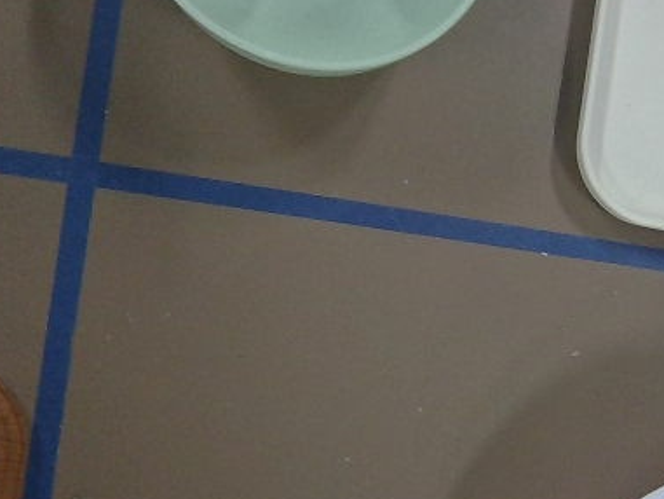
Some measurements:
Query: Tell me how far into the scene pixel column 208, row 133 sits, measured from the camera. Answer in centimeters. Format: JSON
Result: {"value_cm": 33.5}
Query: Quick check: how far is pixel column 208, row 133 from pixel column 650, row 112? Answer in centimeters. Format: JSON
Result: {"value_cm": 19.5}
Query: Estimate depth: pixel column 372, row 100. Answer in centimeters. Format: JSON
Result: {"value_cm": 34.3}
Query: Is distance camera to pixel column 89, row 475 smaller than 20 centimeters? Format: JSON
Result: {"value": false}
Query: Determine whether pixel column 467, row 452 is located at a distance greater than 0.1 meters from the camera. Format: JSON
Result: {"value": true}
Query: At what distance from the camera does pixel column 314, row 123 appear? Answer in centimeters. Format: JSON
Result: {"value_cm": 34.0}
